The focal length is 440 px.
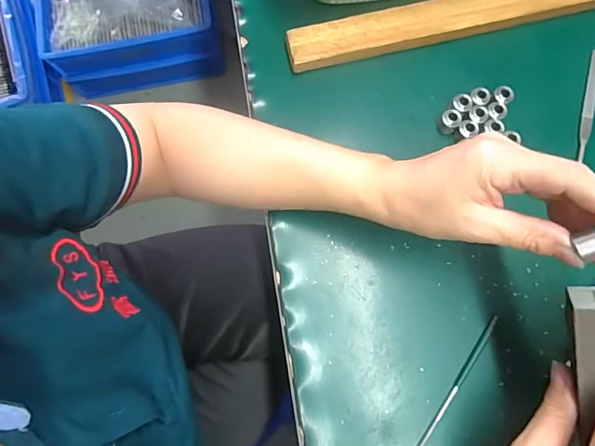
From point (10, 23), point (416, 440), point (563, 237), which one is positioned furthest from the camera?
point (10, 23)

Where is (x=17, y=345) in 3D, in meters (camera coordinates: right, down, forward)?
(-0.136, 0.060, 0.217)

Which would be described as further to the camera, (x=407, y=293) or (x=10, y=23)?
(x=10, y=23)

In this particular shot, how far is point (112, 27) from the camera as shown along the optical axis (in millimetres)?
967

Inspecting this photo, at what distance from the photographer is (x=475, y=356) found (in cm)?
33.0

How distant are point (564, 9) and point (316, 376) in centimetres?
37.1

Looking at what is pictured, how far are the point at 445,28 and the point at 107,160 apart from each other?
292 millimetres

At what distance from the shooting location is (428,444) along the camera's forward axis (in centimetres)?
31.9

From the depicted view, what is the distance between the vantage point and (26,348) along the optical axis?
22.0cm

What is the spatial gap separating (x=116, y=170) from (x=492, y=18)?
0.330m

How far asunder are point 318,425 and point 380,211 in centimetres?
16.2

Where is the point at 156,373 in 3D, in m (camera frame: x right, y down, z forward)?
(-0.090, 0.096, 0.284)

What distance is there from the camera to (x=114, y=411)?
9.60 inches

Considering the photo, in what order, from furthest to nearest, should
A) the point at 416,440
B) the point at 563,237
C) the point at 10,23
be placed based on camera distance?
the point at 10,23 → the point at 416,440 → the point at 563,237

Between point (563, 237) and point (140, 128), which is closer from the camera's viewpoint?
point (563, 237)

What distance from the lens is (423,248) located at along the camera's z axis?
34.6 cm

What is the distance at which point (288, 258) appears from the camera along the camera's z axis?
1.134 ft

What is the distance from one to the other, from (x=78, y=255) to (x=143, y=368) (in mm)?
81

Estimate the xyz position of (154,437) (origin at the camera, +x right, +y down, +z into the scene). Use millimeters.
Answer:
(-84, 126, 264)

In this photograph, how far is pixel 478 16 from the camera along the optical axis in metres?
0.368

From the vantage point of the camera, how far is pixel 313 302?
33.9 centimetres

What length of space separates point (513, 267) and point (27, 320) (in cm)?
32.6

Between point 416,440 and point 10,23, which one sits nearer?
point 416,440
